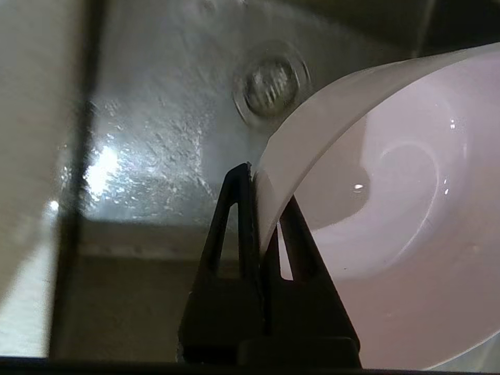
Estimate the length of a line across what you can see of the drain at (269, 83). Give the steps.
Physical size ≈ 11.9 cm
Opposite edges: (240, 113), (298, 54)
Size in pixels = √((298 − 240)² + (113 − 54)²) = 83 px
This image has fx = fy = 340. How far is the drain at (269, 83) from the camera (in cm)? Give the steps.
Depth = focal length × physical size / size in pixels = 340 × 11.9 / 83 = 48.7 cm
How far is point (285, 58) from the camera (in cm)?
47.9
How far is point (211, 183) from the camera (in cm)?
50.3
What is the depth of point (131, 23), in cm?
39.9
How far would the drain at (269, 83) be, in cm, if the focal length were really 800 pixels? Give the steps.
Depth = focal length × physical size / size in pixels = 800 × 11.9 / 83 = 114.7 cm
